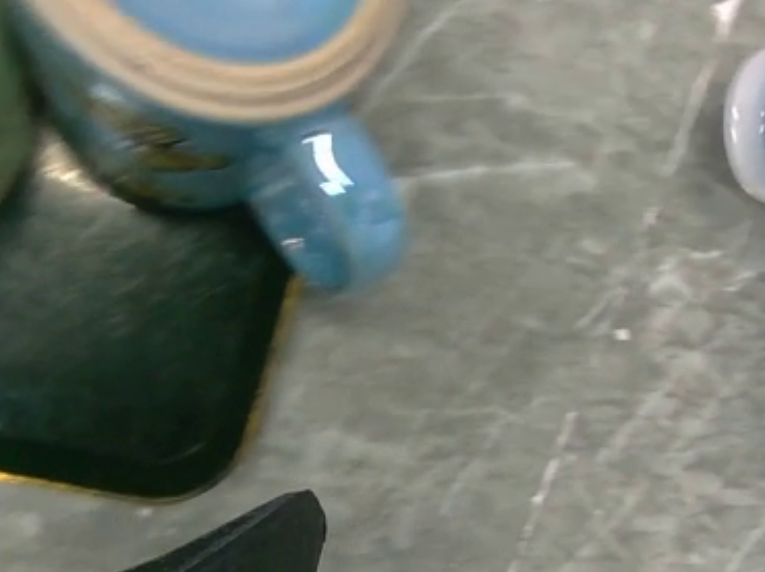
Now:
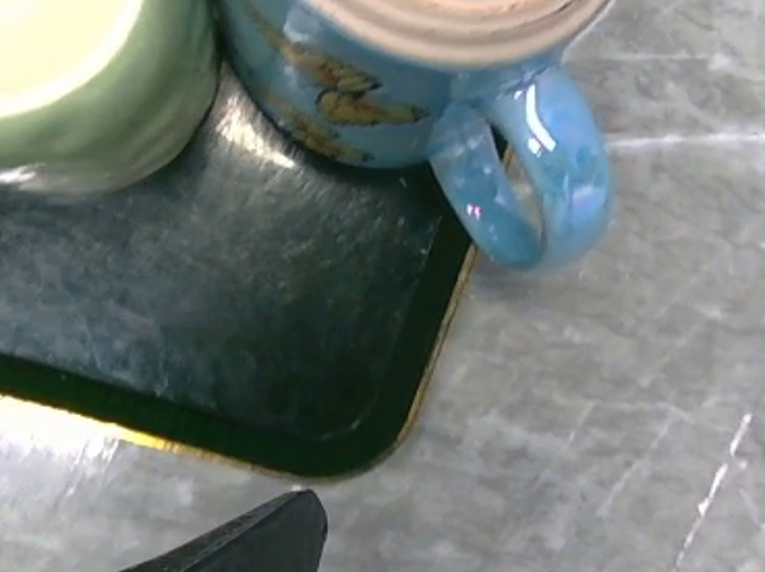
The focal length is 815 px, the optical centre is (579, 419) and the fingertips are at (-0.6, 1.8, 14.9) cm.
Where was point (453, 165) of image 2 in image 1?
[266, 204]
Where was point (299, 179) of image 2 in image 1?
[125, 221]
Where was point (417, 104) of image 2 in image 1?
[225, 153]
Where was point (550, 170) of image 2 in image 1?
[347, 206]
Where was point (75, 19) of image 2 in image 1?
out of view
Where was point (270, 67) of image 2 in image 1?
[85, 124]
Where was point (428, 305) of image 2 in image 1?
[258, 331]
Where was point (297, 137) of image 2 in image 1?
[120, 183]
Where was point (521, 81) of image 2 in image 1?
[310, 132]
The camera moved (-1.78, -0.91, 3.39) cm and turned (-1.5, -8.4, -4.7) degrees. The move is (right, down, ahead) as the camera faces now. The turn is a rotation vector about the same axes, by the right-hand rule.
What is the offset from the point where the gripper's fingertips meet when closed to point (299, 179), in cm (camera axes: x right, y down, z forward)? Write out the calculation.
In image 1: (125, 221)
Lens distortion: small, but there's too little parallax to triangulate reliably
Depth ≈ 25.1 cm
Right of the camera = (x − centre x) × depth / focal length = (299 − 579) × 25.1 / 815 = -8.6 cm
Down from the camera = (y − centre y) × depth / focal length = (179 − 419) × 25.1 / 815 = -7.4 cm
From the fingertips = (right, down, depth) − fingertips = (-8.6, -7.4, 25.1) − (-0.6, 1.8, 14.9) = (-8.0, -9.2, 10.2) cm
Would the fingertips close on that exact spot? no
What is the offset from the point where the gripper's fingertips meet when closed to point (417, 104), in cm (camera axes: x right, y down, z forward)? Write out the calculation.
In image 1: (225, 153)
Lens distortion: small, but there's too little parallax to triangulate reliably
Depth ≈ 17.6 cm
Right of the camera = (x − centre x) × depth / focal length = (417 − 579) × 17.6 / 815 = -3.5 cm
Down from the camera = (y − centre y) × depth / focal length = (104 − 419) × 17.6 / 815 = -6.8 cm
From the fingertips = (right, down, depth) − fingertips = (-3.5, -6.8, 17.6) − (-0.6, 1.8, 14.9) = (-2.9, -8.6, 2.7) cm
Would the fingertips close on that exact spot? no
